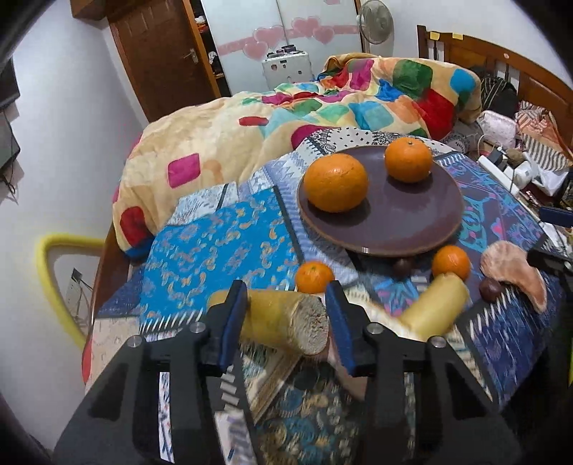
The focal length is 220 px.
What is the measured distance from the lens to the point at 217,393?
13.7 cm

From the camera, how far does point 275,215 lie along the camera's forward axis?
26.3 cm

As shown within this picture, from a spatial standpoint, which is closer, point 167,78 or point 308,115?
point 308,115

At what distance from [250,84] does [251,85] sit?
0.048 ft

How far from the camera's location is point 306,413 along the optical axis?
117mm

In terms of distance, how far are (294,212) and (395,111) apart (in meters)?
0.485

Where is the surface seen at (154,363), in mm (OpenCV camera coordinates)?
(-49, 49, 59)

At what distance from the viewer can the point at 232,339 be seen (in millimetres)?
81

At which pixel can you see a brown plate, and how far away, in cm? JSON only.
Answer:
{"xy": [400, 229], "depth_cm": 19.9}

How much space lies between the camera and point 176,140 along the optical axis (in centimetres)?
53.9

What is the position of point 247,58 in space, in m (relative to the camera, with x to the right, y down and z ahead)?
(-0.341, -1.487, 1.450)

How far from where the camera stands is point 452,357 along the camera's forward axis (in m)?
0.053

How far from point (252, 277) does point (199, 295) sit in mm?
61

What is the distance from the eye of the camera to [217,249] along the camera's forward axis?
248mm

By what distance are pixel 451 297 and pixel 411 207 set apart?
0.124 metres

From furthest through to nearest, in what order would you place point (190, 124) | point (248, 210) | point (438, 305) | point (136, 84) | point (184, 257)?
point (136, 84) → point (190, 124) → point (248, 210) → point (184, 257) → point (438, 305)

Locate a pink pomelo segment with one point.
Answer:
(516, 275)

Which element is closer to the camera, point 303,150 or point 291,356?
point 291,356

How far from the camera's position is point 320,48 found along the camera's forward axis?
4.831ft
